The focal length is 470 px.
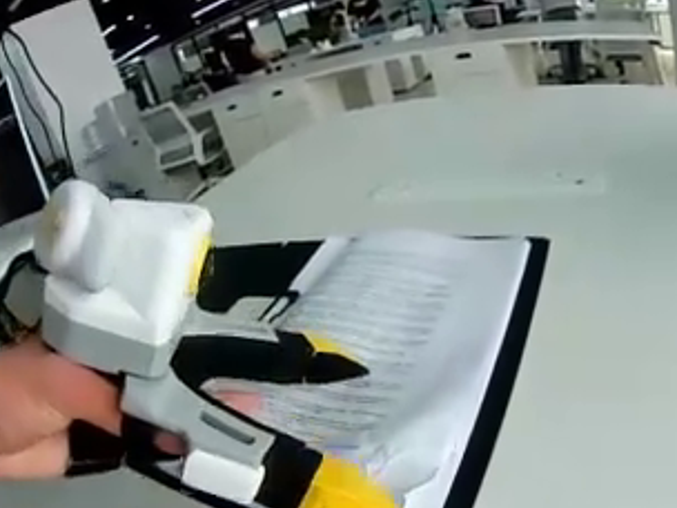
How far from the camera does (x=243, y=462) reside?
0.167 meters

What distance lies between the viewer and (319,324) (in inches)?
14.43

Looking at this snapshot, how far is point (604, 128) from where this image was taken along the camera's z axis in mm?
638

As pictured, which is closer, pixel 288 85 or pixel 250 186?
pixel 250 186

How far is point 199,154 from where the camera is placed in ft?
10.653

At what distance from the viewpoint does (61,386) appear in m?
0.170

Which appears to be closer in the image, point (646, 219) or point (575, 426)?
point (575, 426)

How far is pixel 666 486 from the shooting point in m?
0.172

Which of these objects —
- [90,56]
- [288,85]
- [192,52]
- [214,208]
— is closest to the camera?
[214,208]

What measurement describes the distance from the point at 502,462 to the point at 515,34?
2.601 meters

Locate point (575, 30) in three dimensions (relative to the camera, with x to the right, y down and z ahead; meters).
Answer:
(1.275, -1.306, 2.166)

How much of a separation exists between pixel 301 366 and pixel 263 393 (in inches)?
2.42

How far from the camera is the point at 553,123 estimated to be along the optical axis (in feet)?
2.297

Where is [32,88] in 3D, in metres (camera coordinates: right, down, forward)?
(-2.880, -1.747, 3.636)

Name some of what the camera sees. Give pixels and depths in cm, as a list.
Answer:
- page (415, 313): 35.1 cm

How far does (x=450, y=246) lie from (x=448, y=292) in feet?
0.236

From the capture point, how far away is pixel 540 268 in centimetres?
36.4

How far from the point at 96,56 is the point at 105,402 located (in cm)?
516.5
